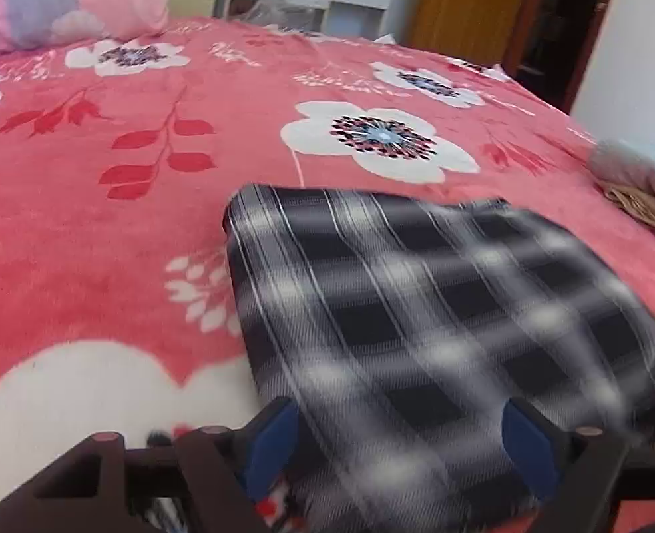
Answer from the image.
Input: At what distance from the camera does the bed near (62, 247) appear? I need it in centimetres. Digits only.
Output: 29.7
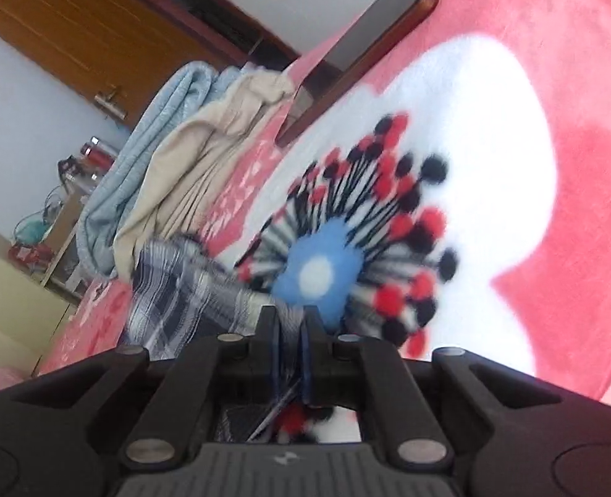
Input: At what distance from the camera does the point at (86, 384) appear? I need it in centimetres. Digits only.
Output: 7.5
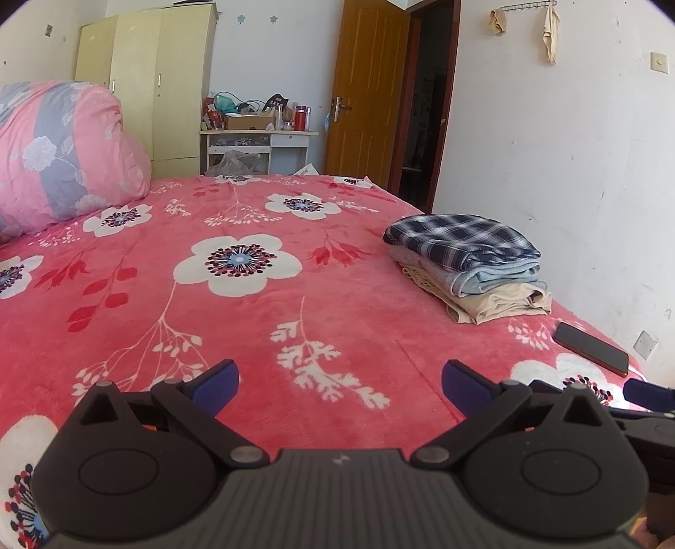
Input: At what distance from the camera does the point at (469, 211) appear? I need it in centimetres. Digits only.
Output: 177.5
